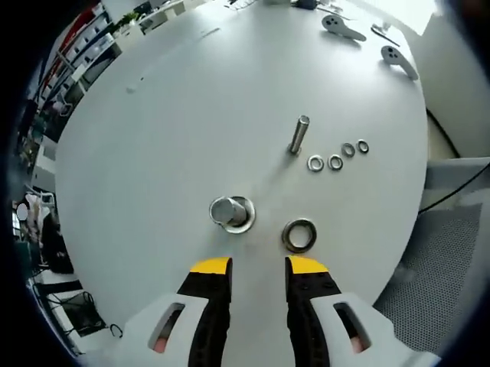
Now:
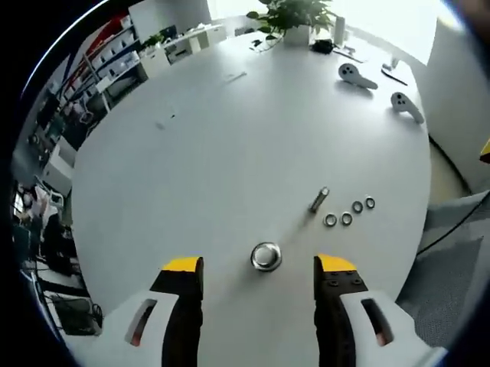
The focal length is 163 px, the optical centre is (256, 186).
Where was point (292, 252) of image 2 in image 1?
[268, 203]
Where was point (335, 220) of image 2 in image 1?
[322, 164]
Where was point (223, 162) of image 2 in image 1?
[191, 110]
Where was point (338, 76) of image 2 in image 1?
[321, 27]
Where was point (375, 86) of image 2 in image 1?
[363, 38]
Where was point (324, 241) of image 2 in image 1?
[308, 189]
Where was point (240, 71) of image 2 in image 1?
[215, 27]
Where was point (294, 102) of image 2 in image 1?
[271, 48]
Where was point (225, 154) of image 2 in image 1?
[193, 101]
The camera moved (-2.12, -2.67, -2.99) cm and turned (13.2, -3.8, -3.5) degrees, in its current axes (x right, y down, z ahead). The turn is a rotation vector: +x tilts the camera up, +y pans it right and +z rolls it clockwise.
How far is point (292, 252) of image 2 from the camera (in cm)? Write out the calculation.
Same point in image 1: (268, 203)
Lens distortion: too large to triangulate
Depth by eye ≈ 19.0 cm
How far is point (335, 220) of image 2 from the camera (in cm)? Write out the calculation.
Same point in image 1: (322, 164)
Lens distortion: too large to triangulate
Depth by eye ≈ 20.0 cm
